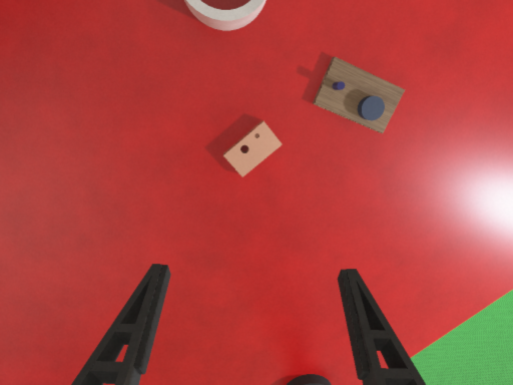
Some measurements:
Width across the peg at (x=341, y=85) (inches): 0.3
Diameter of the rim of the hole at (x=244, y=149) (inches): 0.4
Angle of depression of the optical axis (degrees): 71
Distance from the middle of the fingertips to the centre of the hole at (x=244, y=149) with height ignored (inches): 0.5
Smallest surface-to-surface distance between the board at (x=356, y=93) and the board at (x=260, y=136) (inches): 2.3
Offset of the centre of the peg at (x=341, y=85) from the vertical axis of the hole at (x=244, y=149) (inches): 5.0
